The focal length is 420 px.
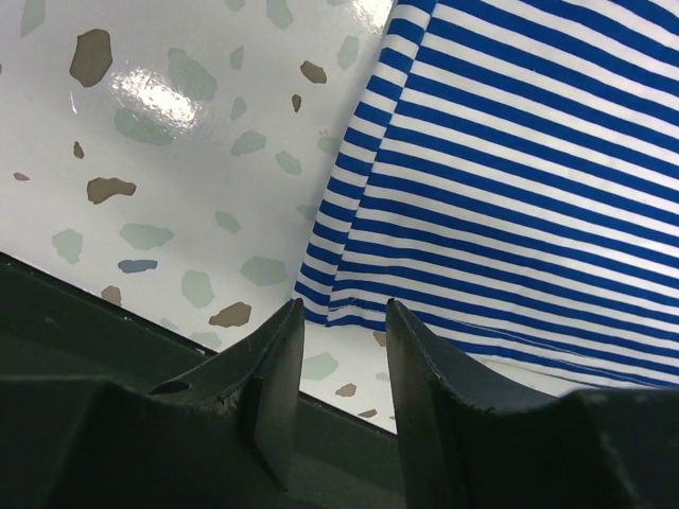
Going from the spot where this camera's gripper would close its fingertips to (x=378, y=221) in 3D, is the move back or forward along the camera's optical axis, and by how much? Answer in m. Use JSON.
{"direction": "forward", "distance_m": 0.030}

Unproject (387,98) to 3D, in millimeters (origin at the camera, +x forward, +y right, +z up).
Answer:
(158, 15, 62)

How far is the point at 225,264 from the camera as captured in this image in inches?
7.17

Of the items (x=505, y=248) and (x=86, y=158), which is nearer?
(x=86, y=158)

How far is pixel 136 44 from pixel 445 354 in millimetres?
146

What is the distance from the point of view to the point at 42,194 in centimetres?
16.2

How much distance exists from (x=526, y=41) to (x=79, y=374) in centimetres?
23.9

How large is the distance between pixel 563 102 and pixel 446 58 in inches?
2.06

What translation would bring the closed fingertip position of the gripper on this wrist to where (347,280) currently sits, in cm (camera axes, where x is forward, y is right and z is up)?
(4.0, 0.1, 0.9)

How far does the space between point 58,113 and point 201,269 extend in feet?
0.255

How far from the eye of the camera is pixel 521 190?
179mm

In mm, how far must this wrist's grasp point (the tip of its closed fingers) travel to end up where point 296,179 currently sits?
58

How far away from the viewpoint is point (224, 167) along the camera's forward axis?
16.5 centimetres

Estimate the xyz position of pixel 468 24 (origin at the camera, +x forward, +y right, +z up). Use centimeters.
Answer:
(15.1, 4.4, 8.6)

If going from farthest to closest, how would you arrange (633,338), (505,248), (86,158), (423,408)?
(633,338), (505,248), (86,158), (423,408)

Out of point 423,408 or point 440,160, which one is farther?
point 440,160

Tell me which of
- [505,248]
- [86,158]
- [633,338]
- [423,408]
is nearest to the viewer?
[423,408]

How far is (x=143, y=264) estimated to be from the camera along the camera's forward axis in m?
0.178

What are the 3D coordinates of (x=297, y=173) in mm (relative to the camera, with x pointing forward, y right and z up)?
(169, -20, 35)

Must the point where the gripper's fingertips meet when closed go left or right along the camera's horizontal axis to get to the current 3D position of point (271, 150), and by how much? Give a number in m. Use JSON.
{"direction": "left", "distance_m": 0.029}

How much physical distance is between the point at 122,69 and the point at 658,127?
0.697ft

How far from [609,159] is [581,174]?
1.3cm

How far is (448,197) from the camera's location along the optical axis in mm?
178

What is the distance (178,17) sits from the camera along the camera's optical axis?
14.2cm

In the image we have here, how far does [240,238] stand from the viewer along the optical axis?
17.8 centimetres

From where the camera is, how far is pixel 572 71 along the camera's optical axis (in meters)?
0.161
